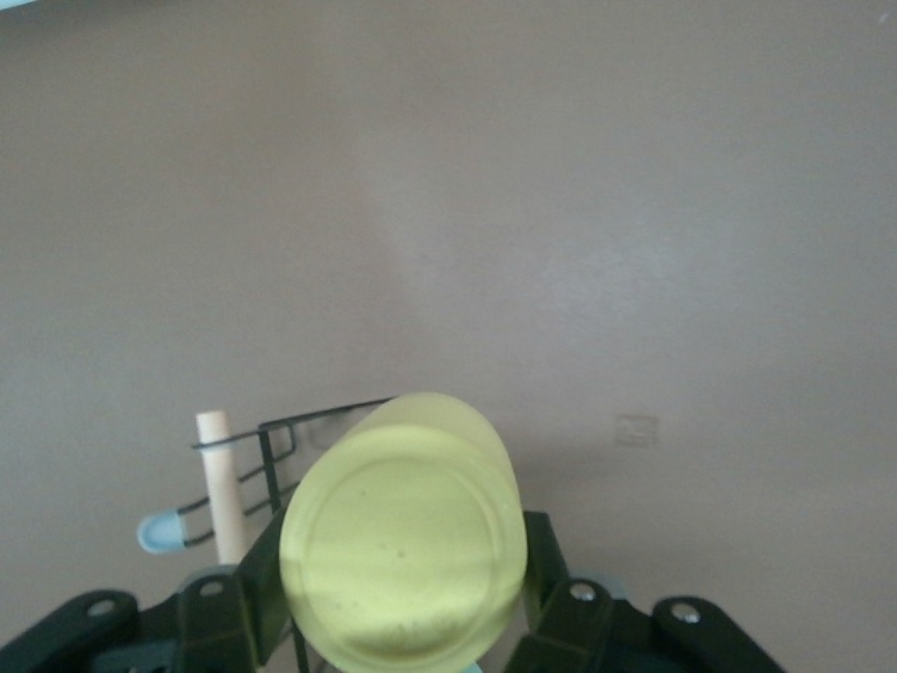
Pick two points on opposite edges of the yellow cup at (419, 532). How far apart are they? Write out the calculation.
Actual size ~ 5.6 cm
Endpoints: (282, 532), (524, 532)
Apparent size = 524 - 282 = 242 px
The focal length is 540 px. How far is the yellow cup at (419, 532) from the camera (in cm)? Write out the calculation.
Depth = focal length * actual size / apparent size = 540 * 5.6 / 242 = 12.5 cm
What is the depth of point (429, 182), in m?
0.42
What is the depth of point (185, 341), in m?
0.44
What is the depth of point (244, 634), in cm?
9.7
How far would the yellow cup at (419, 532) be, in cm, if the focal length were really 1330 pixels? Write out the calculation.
Depth = focal length * actual size / apparent size = 1330 * 5.6 / 242 = 30.8 cm
